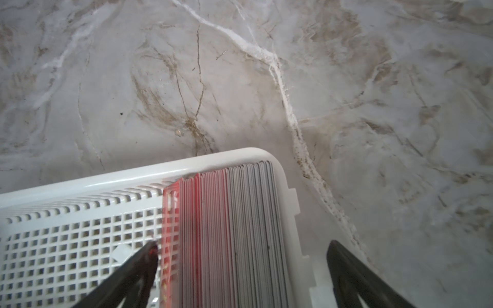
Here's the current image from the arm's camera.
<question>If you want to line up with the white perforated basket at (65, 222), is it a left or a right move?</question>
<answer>Left!</answer>
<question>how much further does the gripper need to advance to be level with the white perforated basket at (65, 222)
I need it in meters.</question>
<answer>Around 0.046 m forward.</answer>
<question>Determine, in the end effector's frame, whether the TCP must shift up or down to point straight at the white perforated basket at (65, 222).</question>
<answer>It's down.</answer>
